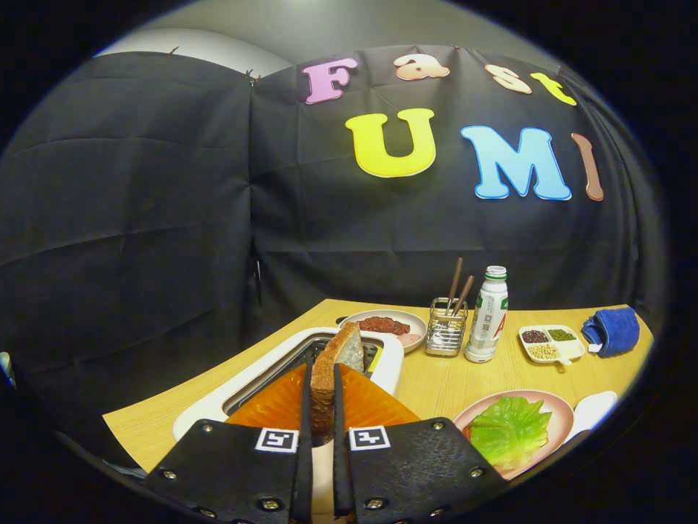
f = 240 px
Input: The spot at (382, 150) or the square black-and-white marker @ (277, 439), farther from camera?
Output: The spot at (382, 150)
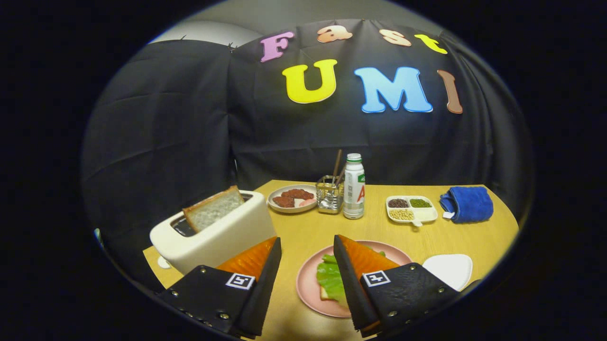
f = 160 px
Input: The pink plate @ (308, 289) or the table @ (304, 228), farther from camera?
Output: The table
